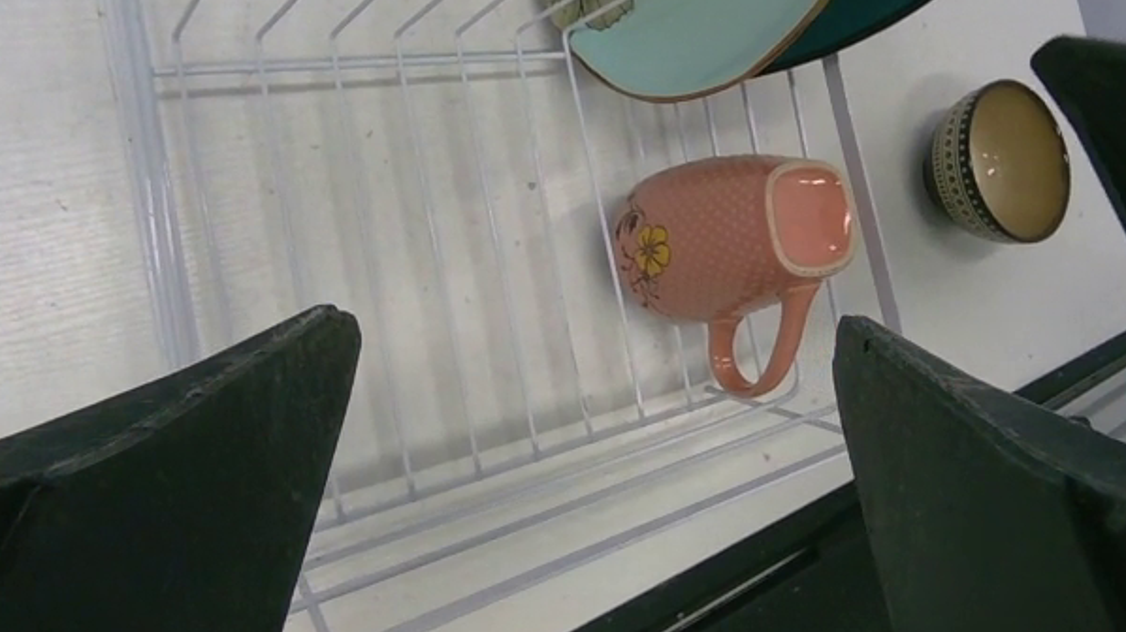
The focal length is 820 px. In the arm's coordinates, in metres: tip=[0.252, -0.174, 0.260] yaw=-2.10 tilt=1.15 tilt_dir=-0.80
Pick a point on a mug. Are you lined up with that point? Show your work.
Mug: pixel (737, 224)
Spot straight below the gripper: (316, 362)
Error right in the image ~ 0.141 m
Error up in the image ~ 0.058 m
Image right, in the arm's axes = (cos(yaw), sin(yaw)) = (cos(-2.10), sin(-2.10)) = (-0.505, -0.863)
Image up, in the arm's axes = (-sin(yaw), cos(yaw)) = (0.863, -0.505)
Move = error right * image right + error up * image up = 0.141 * (-0.505, -0.863) + 0.058 * (0.863, -0.505) = (-0.021, -0.151) m
New position = tip + move = (0.252, -0.174) + (-0.021, -0.151) = (0.231, -0.325) m
Distance to move = sqrt((-0.021)**2 + (-0.151)**2) = 0.152 m
Lined up (within 0.02 m)? 0.152 >= 0.02, so no
